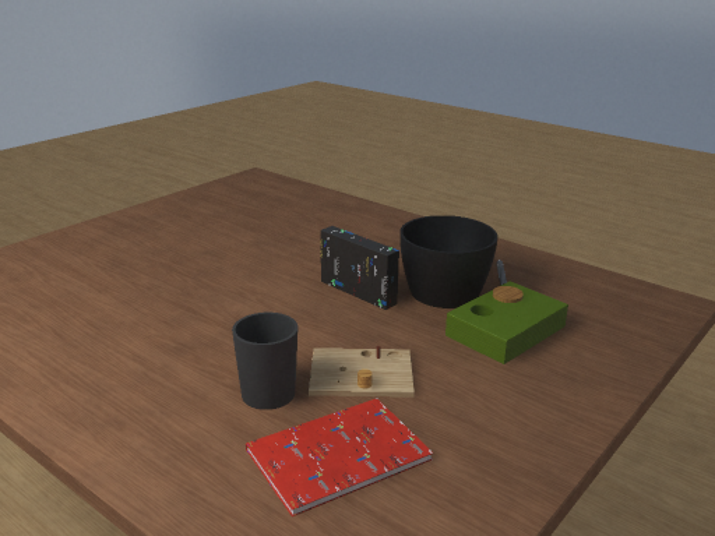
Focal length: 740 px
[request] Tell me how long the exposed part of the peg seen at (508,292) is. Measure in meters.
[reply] 0.006
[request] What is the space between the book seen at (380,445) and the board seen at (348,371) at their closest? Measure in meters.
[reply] 0.017
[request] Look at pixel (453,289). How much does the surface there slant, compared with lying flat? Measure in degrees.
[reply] 76
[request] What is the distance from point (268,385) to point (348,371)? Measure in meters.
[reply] 0.132
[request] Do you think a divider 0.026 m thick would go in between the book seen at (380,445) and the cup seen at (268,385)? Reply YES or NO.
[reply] YES.
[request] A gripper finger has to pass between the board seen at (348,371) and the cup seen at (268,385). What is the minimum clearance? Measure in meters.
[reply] 0.018
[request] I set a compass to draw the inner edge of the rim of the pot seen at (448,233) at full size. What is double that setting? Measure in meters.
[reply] 0.152
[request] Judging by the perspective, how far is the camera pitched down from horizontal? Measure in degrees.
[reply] 26
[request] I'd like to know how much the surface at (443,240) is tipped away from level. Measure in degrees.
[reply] 80
